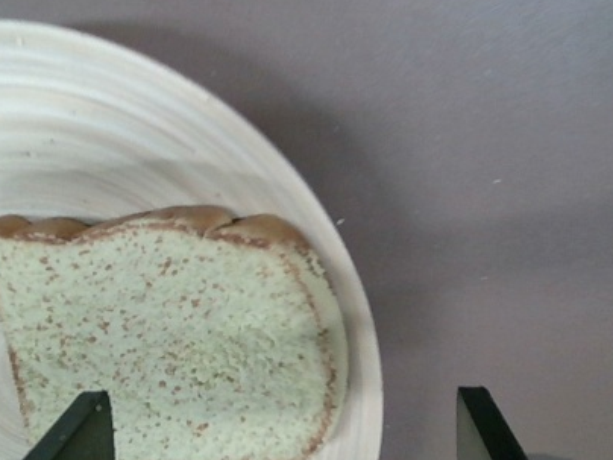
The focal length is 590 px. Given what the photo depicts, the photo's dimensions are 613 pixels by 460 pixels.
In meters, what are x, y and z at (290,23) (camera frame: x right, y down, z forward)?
(-0.007, -0.087, 0.241)

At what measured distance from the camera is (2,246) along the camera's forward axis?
0.242 metres

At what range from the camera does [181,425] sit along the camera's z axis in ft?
0.839

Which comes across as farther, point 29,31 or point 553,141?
point 553,141

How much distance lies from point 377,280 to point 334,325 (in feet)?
0.146

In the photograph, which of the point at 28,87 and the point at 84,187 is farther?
the point at 84,187

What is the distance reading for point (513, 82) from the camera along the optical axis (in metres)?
0.241

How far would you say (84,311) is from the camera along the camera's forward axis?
24.6 centimetres

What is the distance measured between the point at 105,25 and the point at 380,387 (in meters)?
0.190

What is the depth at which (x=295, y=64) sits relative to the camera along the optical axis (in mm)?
245

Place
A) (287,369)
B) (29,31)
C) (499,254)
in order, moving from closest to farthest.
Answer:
(29,31)
(287,369)
(499,254)

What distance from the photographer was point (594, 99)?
240 millimetres

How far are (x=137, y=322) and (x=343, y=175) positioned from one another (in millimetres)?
105

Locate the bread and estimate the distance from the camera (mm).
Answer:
[169,343], 244 mm

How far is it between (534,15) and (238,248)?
0.153 m

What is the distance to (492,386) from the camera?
0.275 m

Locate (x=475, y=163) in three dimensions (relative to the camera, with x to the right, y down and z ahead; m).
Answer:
(0.073, -0.029, 0.250)

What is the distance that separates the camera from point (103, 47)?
208 millimetres
